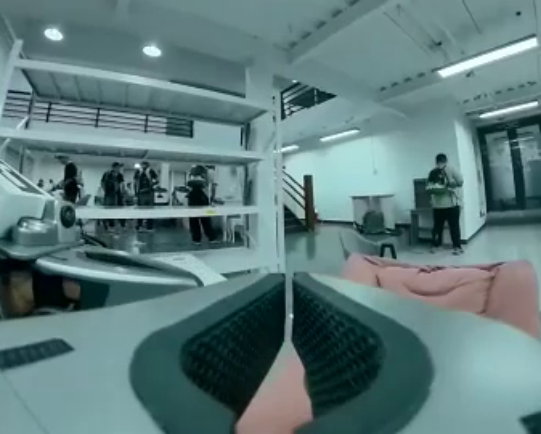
Q: closest to cam between the pink seat at column 456, row 283 and pixel column 378, row 208? Reply in plain English.
A: The pink seat at column 456, row 283, by the look of it.
Q: Guess how far pixel column 403, row 42 is from the lens. Answer in a sentence.
A: Pixel column 403, row 42 sits about 2.24 m away.
Q: Guess how far pixel column 424, row 172 is from the lens. Tell me briefly.
A: About 4.34 m.
Q: Pixel column 371, row 77 is how far from the camera? Answer in a sentence.
A: The depth is 3.28 m.
Q: Is pixel column 193, row 4 farther from the camera than pixel column 161, row 291, or is it the other way around? Answer in a sentence.
A: Pixel column 193, row 4 lies farther out.
Q: Find the depth of pixel column 129, row 23. Tell me briefly.
A: Roughly 1.68 m from the viewpoint.
Q: Find the real distance, not the image one, between the pink seat at column 456, row 283 and pixel column 371, row 77. Answer in a sentence.
A: That's roughly 3.73 m.
